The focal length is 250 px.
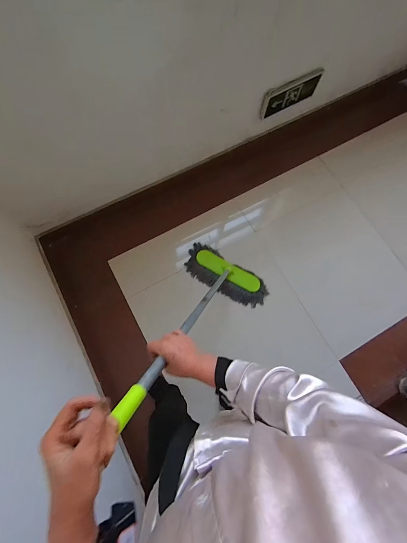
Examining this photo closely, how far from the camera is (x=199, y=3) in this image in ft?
3.20

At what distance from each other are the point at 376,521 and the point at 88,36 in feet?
4.61

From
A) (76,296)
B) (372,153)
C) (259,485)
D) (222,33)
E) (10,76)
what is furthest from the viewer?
(372,153)

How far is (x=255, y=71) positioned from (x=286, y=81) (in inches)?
6.86

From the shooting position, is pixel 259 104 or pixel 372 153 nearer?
pixel 259 104

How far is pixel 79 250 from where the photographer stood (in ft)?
4.36

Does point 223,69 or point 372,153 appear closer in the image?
point 223,69

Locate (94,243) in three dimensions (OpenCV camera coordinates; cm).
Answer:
(-58.6, -14.8, 136.3)

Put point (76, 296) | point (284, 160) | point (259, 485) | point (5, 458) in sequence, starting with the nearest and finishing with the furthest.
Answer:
point (259, 485) → point (5, 458) → point (76, 296) → point (284, 160)

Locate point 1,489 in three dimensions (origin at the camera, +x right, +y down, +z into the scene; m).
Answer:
(-0.381, 0.411, 0.480)

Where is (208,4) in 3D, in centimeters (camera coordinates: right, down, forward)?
(2.0, -102.8, 98.1)

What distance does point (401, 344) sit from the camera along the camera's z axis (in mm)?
1313

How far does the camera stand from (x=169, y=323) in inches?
51.90

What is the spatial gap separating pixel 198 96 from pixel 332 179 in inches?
40.60

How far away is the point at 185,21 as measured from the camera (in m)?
1.02

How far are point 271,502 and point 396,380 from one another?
1468 mm

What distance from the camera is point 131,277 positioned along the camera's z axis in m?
1.38

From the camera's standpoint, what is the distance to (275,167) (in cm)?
169.0

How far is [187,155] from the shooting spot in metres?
1.39

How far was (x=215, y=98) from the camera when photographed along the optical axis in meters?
1.22

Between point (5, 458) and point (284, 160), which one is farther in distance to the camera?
point (284, 160)

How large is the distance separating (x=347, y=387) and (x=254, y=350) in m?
0.46

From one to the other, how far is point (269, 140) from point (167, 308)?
1.17m
